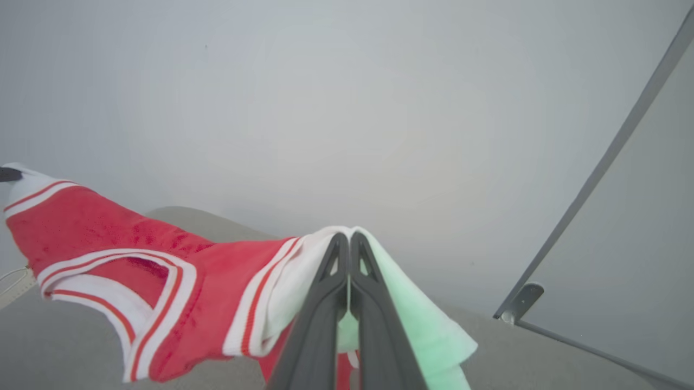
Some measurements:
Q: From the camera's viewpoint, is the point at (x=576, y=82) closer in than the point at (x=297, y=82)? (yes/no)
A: yes
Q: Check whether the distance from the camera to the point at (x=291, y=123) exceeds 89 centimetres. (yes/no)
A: no
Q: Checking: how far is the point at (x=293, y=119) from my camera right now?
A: 55.8 centimetres
